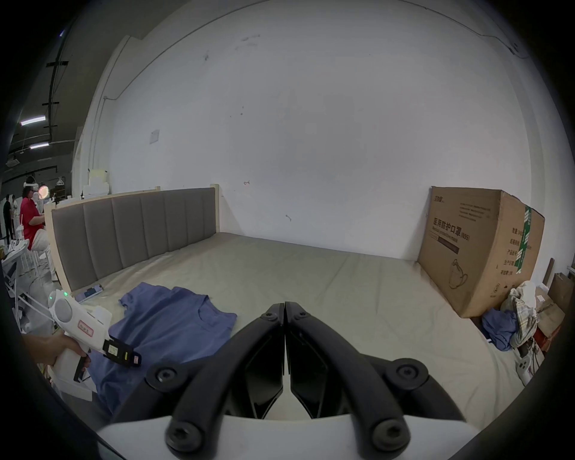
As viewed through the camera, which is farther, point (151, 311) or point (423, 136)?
point (423, 136)

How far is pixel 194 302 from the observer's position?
1.572 feet

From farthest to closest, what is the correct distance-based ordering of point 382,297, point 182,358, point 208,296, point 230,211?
point 230,211, point 382,297, point 208,296, point 182,358

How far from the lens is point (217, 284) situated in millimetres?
605

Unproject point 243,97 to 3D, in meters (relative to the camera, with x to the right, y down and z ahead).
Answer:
(-0.339, -1.030, 1.029)

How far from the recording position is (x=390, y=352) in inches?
12.55

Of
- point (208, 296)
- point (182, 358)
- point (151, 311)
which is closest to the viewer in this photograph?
point (182, 358)

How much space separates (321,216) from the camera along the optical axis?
1.08m

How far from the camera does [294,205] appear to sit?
1.12 m

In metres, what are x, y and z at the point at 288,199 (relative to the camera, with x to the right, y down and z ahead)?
(0.006, -0.206, 1.120)

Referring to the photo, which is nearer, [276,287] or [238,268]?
[276,287]

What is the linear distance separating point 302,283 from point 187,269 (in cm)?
52.3

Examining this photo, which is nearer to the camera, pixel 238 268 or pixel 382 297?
pixel 382 297

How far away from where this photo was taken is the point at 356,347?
0.35 metres

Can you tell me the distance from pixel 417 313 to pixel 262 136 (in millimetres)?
1307

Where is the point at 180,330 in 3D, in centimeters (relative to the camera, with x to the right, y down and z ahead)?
(-29.5, 27.5, 35.7)

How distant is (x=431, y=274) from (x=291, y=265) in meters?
0.79

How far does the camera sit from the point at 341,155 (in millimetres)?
951

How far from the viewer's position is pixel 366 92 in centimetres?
78.3

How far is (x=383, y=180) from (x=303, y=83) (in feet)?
2.79

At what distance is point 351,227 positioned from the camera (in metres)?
1.04

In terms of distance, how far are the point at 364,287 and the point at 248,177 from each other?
1013 millimetres

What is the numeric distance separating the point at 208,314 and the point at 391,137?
126.3cm
